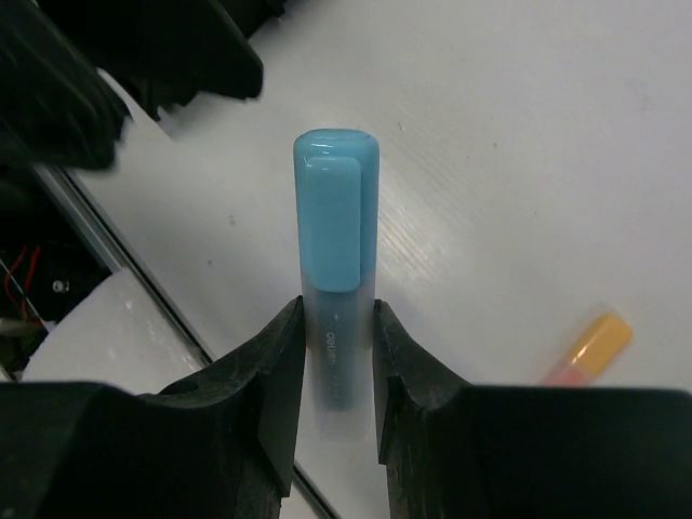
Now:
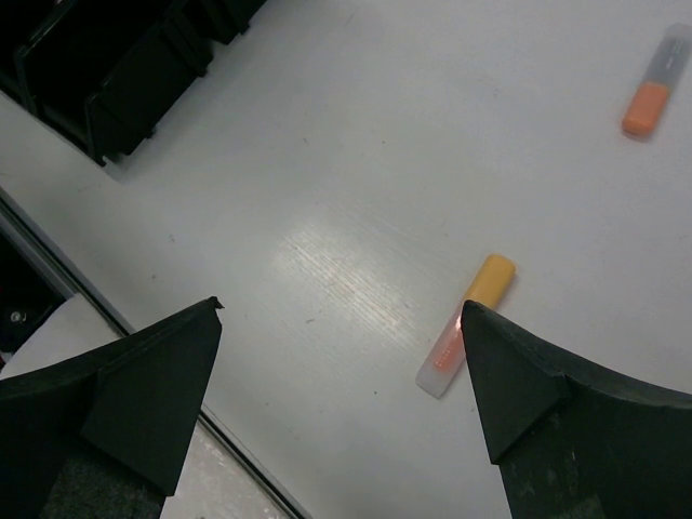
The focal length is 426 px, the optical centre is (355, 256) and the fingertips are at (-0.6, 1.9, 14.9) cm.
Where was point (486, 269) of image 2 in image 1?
[598, 329]
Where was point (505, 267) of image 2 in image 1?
[621, 332]
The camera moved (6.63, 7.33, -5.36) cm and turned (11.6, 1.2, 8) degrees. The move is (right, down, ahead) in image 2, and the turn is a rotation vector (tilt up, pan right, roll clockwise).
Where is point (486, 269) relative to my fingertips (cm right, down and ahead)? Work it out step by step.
In image 1: (598, 329)
Lens distortion: small
Without the rotation = (598, 329) rotated by (-11.6, -1.2, -8) degrees = (612, 384)
Disparity in x = 612 − 486 = 126 px
Pixels from centre = 612 − 355 = 257 px
Depth = (focal length × move right − pixels from centre × move ahead) ÷ disparity = (426 × 6.63 − 257 × (-5.36)) ÷ 126 = (2824.38 − (-1377.52)) ÷ 126 = 4201.9 ÷ 126 = 33.3 cm
Right of the camera = (x − centre x) × depth ÷ focal length = (486 − 355) × 33.3 ÷ 426 = 10.2 cm
Down from the camera = (y − centre y) × depth ÷ focal length = (269 − 256) × 33.3 ÷ 426 = 1.0 cm
From the fingertips = (right, down, depth) − fingertips = (10.2, 1.0, 33.3) − (-0.6, 1.9, 14.9) = (10.8, -0.9, 18.4) cm
Between the fingers? no
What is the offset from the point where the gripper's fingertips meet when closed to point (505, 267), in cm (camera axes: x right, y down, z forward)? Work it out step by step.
In image 1: (621, 332)
Lens distortion: small
Without the rotation = (621, 332) rotated by (-11.6, -1.2, -8) degrees = (636, 384)
Disparity in x = 636 − 505 = 131 px
Pixels from centre = 636 − 355 = 281 px
Depth = (focal length × move right − pixels from centre × move ahead) ÷ disparity = (426 × 6.63 − 281 × (-5.36)) ÷ 131 = (2824.38 − (-1506.16)) ÷ 131 = 4330.54 ÷ 131 = 33.1 cm
Right of the camera = (x − centre x) × depth ÷ focal length = (505 − 355) × 33.1 ÷ 426 = 11.7 cm
Down from the camera = (y − centre y) × depth ÷ focal length = (267 − 256) × 33.1 ÷ 426 = 0.9 cm
From the fingertips = (right, down, depth) − fingertips = (11.7, 0.9, 33.1) − (-0.6, 1.9, 14.9) = (12.3, -1.0, 18.2) cm
Between the fingers? no
